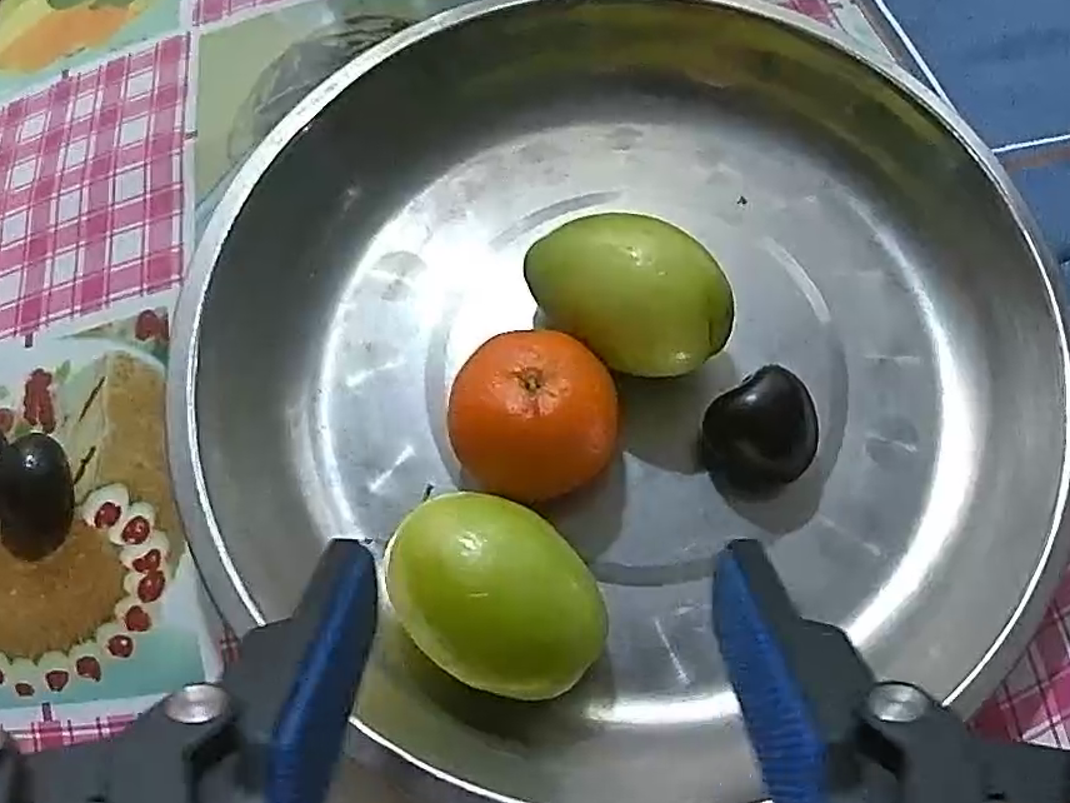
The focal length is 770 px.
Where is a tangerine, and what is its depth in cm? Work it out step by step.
Position in the image: (531, 412)
Endpoints: (448, 416), (618, 416)
Size in pixels = 618 - 448 = 170 px
Physical size: about 3.8 cm
Distance from the camera = focal length * physical size / size in pixels = 770 * 3.8 / 170 = 17.2 cm
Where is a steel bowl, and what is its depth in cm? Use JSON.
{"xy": [358, 260], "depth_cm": 21.7}
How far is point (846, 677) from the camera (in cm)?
7.9
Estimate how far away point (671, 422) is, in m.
0.197
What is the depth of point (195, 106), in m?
0.250
